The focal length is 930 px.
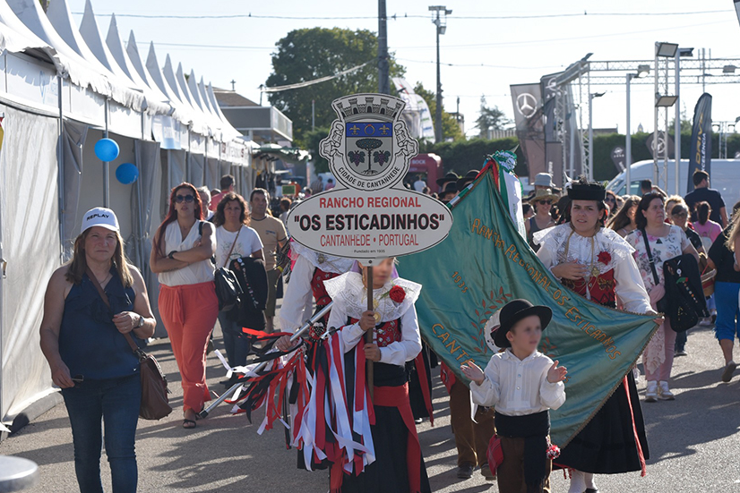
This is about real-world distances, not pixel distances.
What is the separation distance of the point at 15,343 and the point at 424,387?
386 cm

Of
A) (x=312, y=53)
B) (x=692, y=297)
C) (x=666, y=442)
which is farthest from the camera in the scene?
(x=312, y=53)

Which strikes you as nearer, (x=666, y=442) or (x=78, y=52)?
(x=666, y=442)

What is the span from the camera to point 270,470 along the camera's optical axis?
642 centimetres

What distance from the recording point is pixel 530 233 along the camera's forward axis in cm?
1118

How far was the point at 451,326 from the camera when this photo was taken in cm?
621

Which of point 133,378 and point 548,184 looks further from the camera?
point 548,184

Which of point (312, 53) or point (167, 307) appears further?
point (312, 53)

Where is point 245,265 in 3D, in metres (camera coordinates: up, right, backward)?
(-0.18, -1.22, -9.05)

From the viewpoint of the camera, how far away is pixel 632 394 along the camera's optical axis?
18.9ft

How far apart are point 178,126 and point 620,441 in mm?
10433

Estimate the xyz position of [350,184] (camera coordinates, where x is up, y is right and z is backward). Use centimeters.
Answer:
(32, -10, -482)

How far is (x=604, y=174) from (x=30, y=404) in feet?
173

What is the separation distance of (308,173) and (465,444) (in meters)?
44.7

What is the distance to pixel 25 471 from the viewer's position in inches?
86.2

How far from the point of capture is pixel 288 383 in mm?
5008

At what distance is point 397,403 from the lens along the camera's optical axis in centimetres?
484

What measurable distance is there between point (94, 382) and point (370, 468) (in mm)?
1483

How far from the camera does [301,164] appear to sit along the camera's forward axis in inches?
2932

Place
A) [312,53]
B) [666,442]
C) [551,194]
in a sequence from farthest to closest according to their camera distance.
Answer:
[312,53], [551,194], [666,442]

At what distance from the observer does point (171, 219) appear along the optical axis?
810 centimetres

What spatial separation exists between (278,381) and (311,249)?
740mm

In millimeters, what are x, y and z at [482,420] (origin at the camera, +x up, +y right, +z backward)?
(-1163, 748, -6179)
